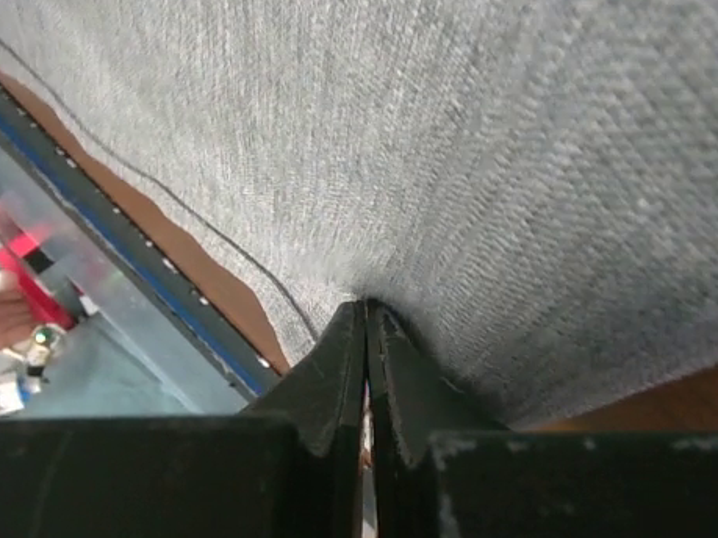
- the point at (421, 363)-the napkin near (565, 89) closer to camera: napkin near (565, 89)
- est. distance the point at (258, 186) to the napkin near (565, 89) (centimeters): 9.2
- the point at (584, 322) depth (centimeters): 9.0
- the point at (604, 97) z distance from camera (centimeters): 6.5
